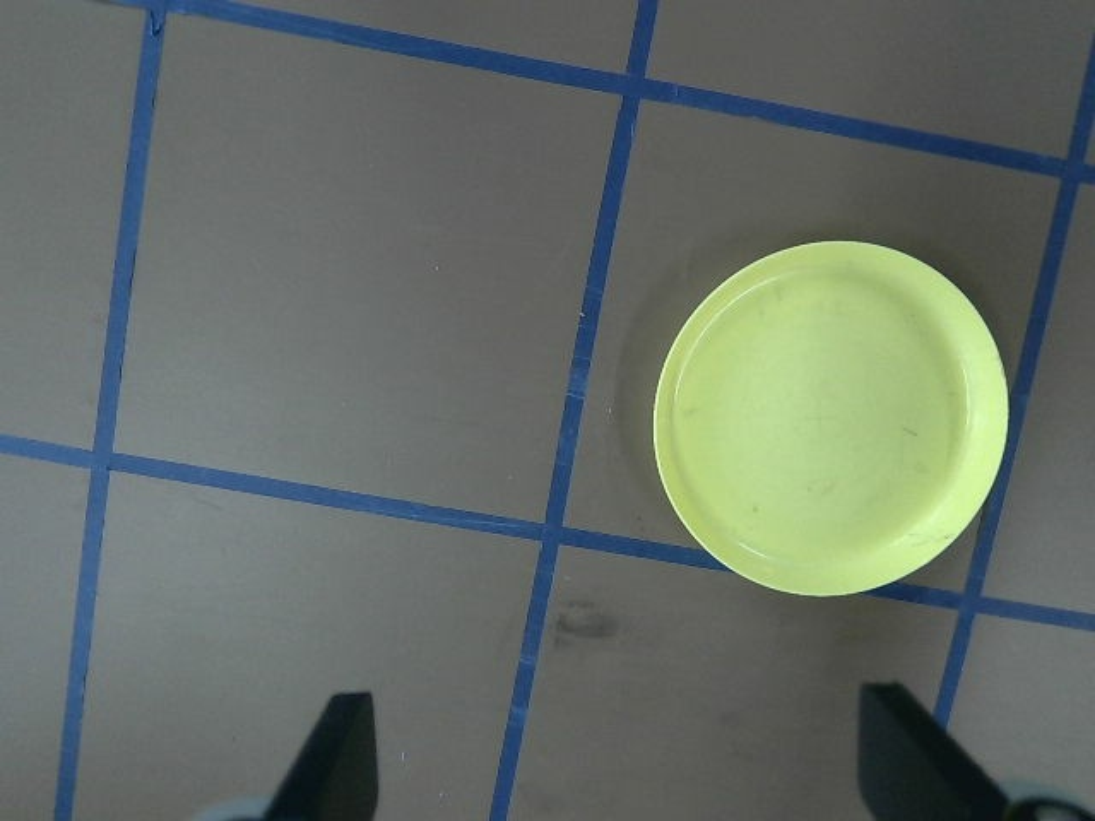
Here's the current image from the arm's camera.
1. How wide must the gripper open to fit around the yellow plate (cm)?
18.3
